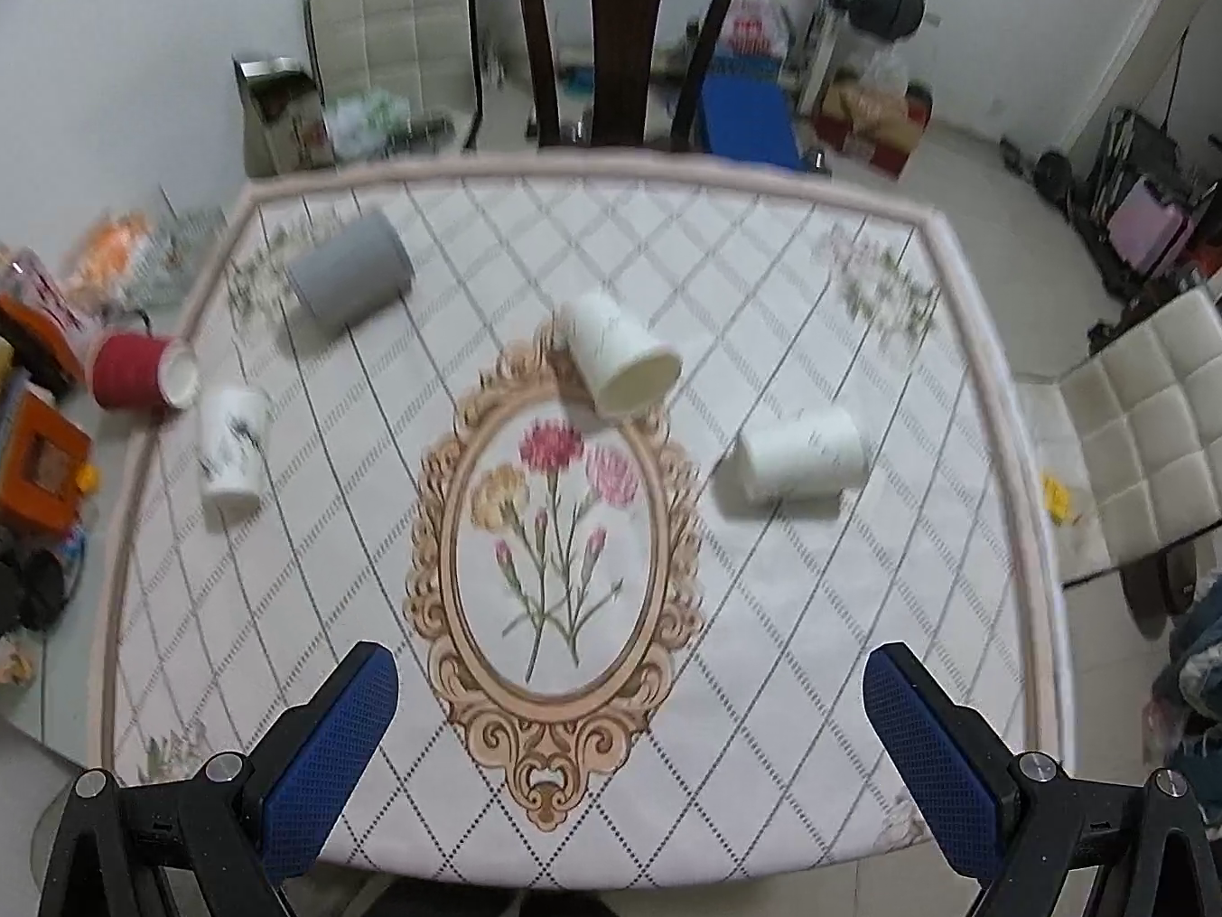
I'm wondering whether the white cup at (x=627, y=369) is less wide than 0.1 metres.
Answer:
Yes
What is the direct line distance between the white cup at (x=627, y=369) and the grey cup at (x=361, y=266)? Roughly is fine. Reply in plain English.
Answer:
The estimated distance from the grey cup at (x=361, y=266) to the white cup at (x=627, y=369) is 0.25 metres.
Okay, and how long is the white cup at (x=627, y=369)? Roughly is fine. Reply in plain English.
Answer:
The longest visible dimension of the white cup at (x=627, y=369) is 0.10 metres.
Tell me the distance from the viewpoint to the white cup at (x=627, y=369). Roughly is fine. Reply in plain English.
Answer:
The depth at the white cup at (x=627, y=369) is 0.39 metres.
